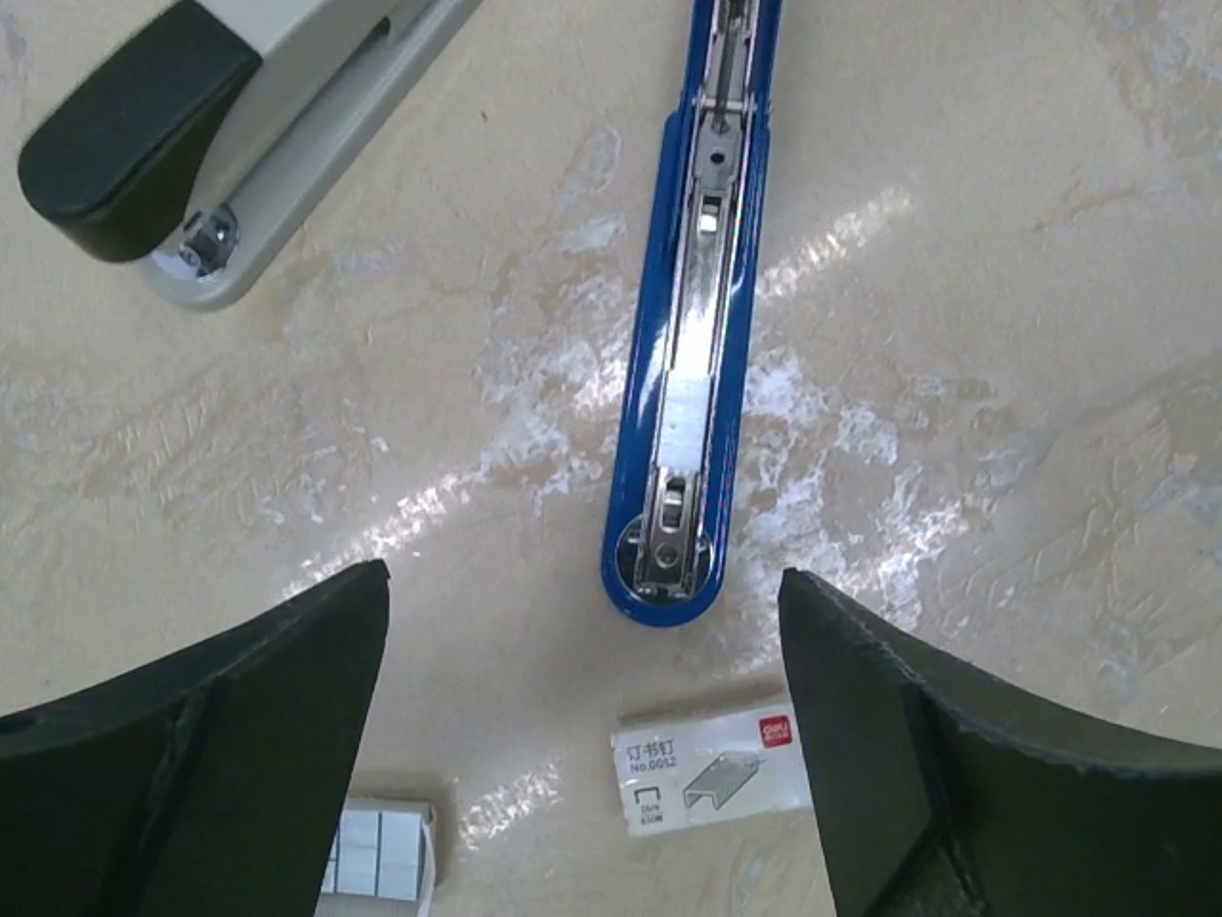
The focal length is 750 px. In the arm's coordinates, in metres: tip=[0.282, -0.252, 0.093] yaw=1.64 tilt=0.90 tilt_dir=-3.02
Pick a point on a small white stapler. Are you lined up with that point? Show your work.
Small white stapler: pixel (188, 157)
Where the gripper would land if lowered straight down: (607, 561)
Offset right in the picture: about -0.102 m
Offset up in the picture: about 0.102 m
Picture right, in the arm's axes = (cos(yaw), sin(yaw)) = (cos(1.64), sin(1.64)) = (-0.069, 0.998)
Picture up, in the arm's axes = (-sin(yaw), cos(yaw)) = (-0.998, -0.069)
Move = offset right * picture right + offset up * picture up = -0.102 * (-0.069, 0.998) + 0.102 * (-0.998, -0.069) = (-0.095, -0.109) m
Target = tip + move = (0.282, -0.252) + (-0.095, -0.109) = (0.187, -0.361) m
Distance to move = sqrt((-0.095)^2 + (-0.109)^2) = 0.145 m
Lined up (within 0.02 m)? 0.145 >= 0.02, so no
